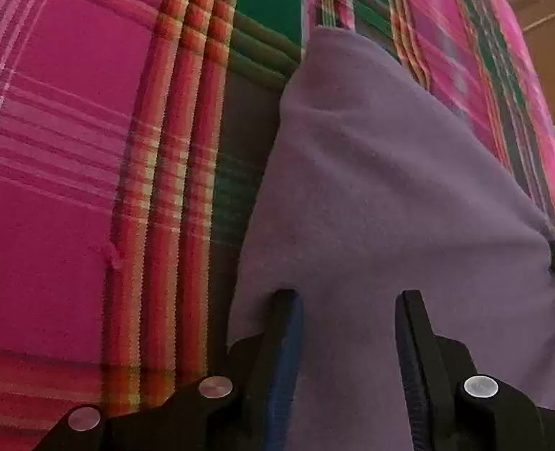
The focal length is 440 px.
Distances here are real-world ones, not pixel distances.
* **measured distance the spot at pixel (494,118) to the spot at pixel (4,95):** 36cm
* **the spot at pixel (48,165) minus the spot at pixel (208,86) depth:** -4cm
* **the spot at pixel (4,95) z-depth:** 10cm
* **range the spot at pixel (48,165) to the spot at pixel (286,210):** 8cm
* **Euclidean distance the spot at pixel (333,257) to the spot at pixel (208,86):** 7cm
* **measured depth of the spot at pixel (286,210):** 15cm
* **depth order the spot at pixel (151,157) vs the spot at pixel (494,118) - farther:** The spot at pixel (494,118)
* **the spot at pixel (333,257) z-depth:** 15cm
